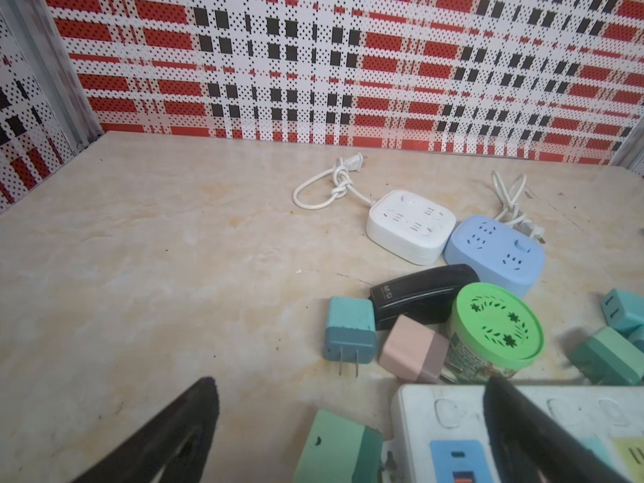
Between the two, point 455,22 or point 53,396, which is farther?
point 455,22

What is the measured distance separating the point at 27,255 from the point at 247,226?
0.663 ft

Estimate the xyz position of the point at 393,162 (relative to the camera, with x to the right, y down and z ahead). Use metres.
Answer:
(0.141, -0.142, 0.509)

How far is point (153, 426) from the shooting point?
0.076 metres

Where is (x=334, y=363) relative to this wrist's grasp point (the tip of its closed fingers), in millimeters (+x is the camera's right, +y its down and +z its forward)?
(2, 44, 132)

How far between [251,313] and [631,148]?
3.125 feet

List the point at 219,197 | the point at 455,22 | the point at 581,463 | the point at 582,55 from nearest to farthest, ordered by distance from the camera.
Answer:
the point at 581,463
the point at 219,197
the point at 455,22
the point at 582,55

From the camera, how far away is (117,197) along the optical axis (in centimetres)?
37.5

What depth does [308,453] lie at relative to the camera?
6.35 inches

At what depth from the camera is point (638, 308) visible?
246 millimetres

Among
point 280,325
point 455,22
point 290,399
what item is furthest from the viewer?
point 455,22

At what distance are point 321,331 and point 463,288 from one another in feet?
0.423

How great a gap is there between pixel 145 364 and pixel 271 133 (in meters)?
0.467

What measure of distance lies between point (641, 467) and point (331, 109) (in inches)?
23.24

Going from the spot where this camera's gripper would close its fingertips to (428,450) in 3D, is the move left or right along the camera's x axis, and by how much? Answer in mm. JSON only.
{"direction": "right", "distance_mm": 55}

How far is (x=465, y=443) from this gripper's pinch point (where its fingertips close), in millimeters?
123

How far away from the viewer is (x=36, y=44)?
44.0 centimetres

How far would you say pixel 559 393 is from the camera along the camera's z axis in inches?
7.16

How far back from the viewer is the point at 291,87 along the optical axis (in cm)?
52.8

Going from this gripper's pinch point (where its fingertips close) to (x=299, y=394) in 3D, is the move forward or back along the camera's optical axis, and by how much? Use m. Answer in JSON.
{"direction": "forward", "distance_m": 0.115}

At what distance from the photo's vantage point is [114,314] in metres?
0.253

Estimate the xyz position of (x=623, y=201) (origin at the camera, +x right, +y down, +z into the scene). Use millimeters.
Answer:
(581, -71, 461)

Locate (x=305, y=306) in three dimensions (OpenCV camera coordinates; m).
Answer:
(-0.014, 0.059, 0.265)

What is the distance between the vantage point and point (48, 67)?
458 millimetres

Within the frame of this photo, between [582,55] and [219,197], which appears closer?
[219,197]

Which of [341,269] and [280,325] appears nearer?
[280,325]

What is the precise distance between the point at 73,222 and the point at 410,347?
381mm
